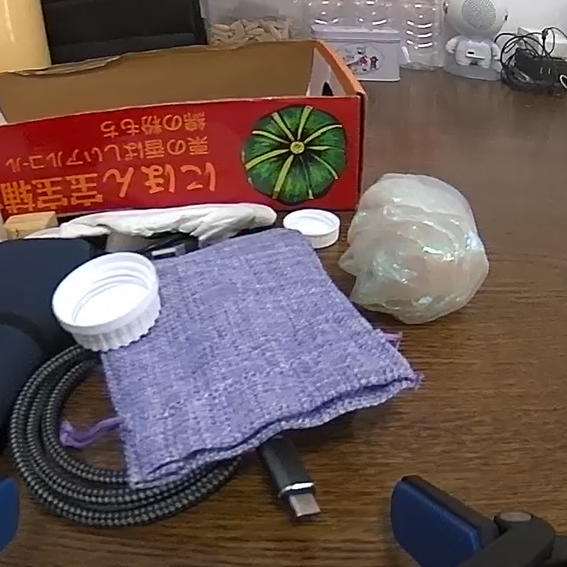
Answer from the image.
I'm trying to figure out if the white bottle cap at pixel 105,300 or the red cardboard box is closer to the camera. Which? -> the white bottle cap
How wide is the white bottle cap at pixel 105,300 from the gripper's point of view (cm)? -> 4.0 cm
